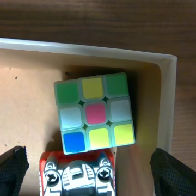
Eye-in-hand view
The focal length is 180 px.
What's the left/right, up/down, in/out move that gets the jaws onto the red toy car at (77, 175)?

left: 0.7 centimeters; down: 3.9 centimeters; forward: 2.6 centimeters

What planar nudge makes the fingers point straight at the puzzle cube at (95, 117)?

right: 0.6 centimeters; up: 0.2 centimeters

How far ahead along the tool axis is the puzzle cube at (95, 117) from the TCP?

4.4 centimeters

